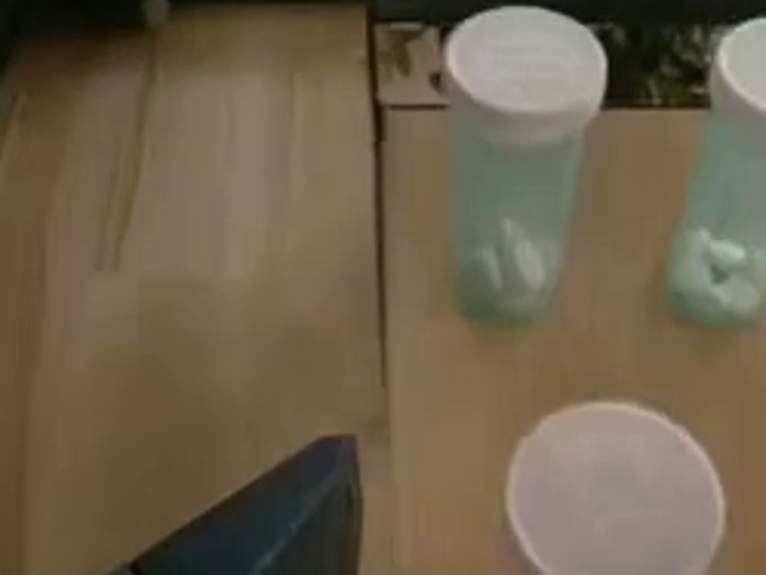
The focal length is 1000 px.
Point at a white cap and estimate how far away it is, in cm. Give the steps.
Location: (527, 56)
Opposite edges: (444, 75), (604, 75)
Size in pixels = 604 − 444 = 160 px
Actual size ≈ 2.6 cm
Depth = focal length × actual size / size in pixels = 1000 × 2.6 / 160 = 16.2 cm
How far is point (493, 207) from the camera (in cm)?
18.1
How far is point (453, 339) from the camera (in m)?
0.20
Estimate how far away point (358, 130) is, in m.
0.45
